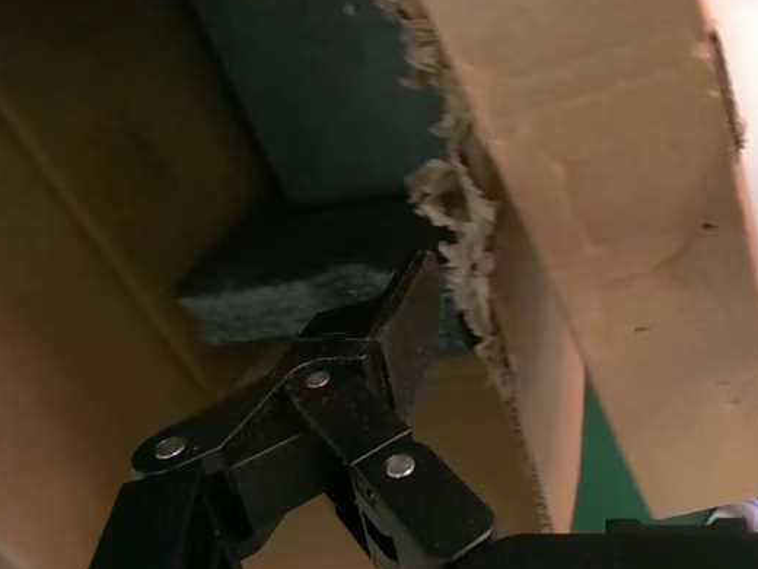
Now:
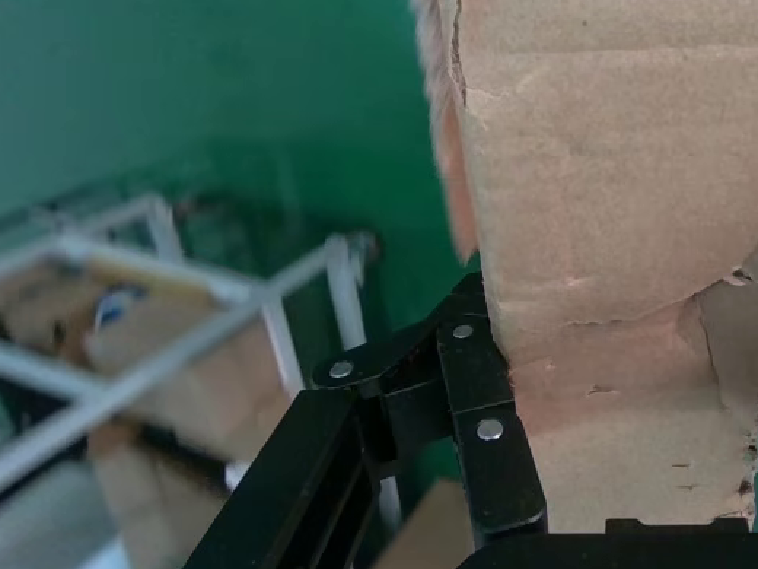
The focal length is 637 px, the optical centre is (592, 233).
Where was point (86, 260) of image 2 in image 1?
out of view
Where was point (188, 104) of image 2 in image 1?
out of view
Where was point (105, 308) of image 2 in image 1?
out of view
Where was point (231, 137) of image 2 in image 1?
out of view
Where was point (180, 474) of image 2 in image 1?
out of view
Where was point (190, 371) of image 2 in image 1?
out of view
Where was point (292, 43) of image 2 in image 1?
out of view
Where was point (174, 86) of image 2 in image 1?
out of view
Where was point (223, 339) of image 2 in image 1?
out of view
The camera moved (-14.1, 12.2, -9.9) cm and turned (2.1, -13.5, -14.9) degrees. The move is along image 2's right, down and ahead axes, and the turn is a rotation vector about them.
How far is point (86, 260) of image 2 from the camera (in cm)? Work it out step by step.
In image 1: out of view, so can't triangulate
Depth by eye ≈ 154.3 cm
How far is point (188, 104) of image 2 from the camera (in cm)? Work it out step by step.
In image 1: out of view, so can't triangulate
Depth by eye ≈ 178.5 cm
